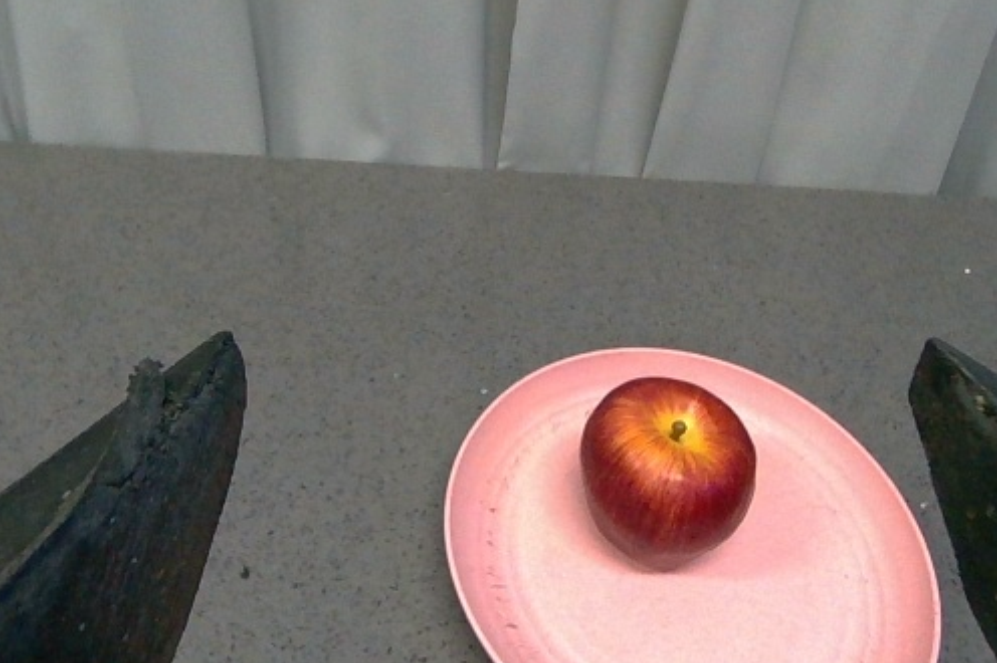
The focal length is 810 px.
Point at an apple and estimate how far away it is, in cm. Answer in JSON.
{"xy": [666, 451], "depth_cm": 35.6}
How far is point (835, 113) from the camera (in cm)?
67.2
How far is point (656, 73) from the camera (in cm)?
65.5
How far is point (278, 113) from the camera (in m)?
0.688
